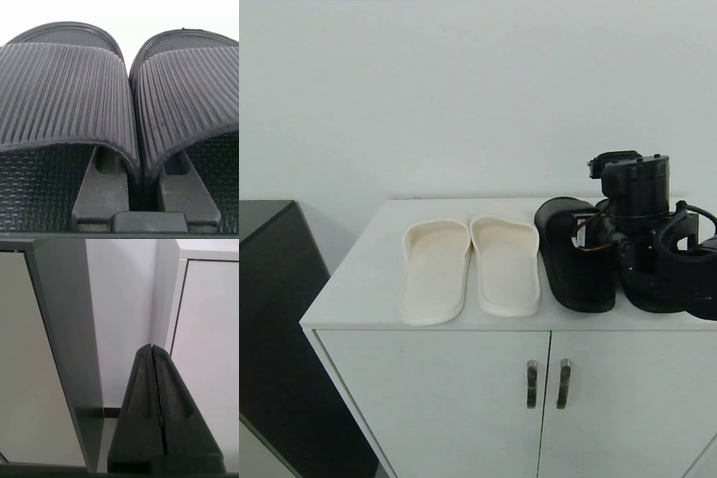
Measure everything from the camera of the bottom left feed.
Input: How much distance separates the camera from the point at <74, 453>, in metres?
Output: Roughly 0.559 metres.
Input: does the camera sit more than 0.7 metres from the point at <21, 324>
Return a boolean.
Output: False
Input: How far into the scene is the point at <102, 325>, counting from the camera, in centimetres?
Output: Roughly 58.2 centimetres.
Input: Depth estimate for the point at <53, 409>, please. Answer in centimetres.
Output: Roughly 43.1 centimetres.
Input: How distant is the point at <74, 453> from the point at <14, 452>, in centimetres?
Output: Roughly 16.1 centimetres.
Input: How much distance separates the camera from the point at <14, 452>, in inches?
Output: Roughly 22.8 inches.
